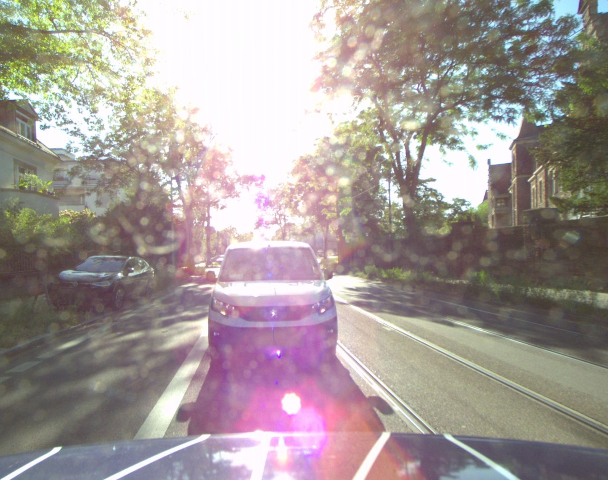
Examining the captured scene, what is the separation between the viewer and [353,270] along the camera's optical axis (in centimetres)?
2511

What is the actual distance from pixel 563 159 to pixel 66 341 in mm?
18007

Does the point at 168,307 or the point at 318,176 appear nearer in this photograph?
the point at 168,307

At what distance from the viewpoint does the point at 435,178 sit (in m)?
44.9

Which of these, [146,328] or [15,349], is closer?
[15,349]

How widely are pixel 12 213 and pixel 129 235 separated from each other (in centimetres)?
905

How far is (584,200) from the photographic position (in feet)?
65.0

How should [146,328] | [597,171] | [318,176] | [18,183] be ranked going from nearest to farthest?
[146,328] → [597,171] → [18,183] → [318,176]

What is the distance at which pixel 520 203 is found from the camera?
5969 centimetres

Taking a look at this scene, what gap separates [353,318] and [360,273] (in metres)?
14.6

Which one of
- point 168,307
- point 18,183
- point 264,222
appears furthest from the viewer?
point 264,222

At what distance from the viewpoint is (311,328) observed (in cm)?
434

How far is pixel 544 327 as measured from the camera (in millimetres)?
8135

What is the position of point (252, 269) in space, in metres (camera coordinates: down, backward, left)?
(0.58, -6.61, 1.04)

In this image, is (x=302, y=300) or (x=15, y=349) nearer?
(x=302, y=300)

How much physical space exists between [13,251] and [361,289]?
1354cm

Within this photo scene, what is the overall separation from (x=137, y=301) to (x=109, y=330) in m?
5.10

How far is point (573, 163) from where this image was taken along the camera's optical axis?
1589 cm

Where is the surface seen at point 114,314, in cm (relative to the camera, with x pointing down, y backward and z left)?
(213, -944, 549)

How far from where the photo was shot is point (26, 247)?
1287cm

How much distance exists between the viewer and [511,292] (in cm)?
1027

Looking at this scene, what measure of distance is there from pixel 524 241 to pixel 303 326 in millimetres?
13125

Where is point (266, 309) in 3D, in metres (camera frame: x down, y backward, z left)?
(0.87, -4.34, 0.50)
